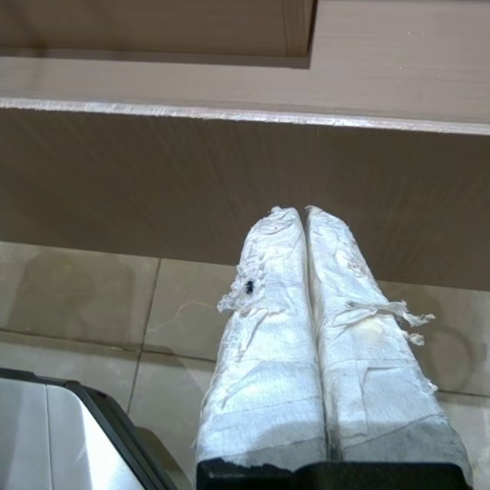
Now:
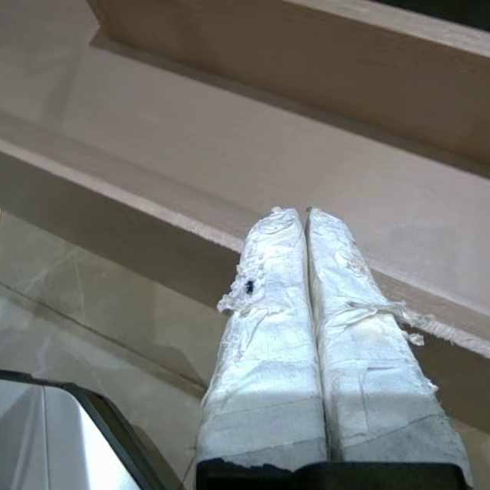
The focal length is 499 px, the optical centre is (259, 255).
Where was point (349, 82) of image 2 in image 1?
[132, 13]
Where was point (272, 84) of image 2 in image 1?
[76, 38]
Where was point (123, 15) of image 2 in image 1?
out of view
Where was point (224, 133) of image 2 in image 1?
[47, 92]
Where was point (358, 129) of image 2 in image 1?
[161, 56]
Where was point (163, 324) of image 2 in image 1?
[69, 304]
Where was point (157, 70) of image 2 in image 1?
out of view
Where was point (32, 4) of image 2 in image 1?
out of view
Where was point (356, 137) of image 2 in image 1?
[161, 63]
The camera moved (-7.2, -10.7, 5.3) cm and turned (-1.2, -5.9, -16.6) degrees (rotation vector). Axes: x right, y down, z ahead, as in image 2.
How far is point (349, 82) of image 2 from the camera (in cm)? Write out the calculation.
Match in image 1: (132, 13)
Lens distortion: small
Corrected for the turn = (132, 13) rotated by (1.2, 5.9, 16.6) degrees = (259, -15)
Shift in y = -15 - 82 = -97 px
Pixels from centre = -15 - 255 = -270 px
Depth = (focal length · move down - pixels from centre · move ahead) / shift = (499 · (-10.7) - (-270) · 5.3) / (-97) = (-5339.3 - (-1431)) / (-97) = -3908.3 / (-97) = 40.3 cm
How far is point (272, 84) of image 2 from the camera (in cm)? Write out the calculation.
Match in image 1: (76, 38)
Lens distortion: small
Corrected for the turn = (76, 38) rotated by (1.2, 5.9, 16.6) degrees = (199, -4)
Shift in y = -4 - 84 = -88 px
Pixels from centre = -4 - 255 = -259 px
Depth = (focal length · move down - pixels from centre · move ahead) / shift = (499 · (-10.7) - (-259) · 5.3) / (-88) = (-5339.3 - (-1372.7)) / (-88) = -3966.6 / (-88) = 45.1 cm
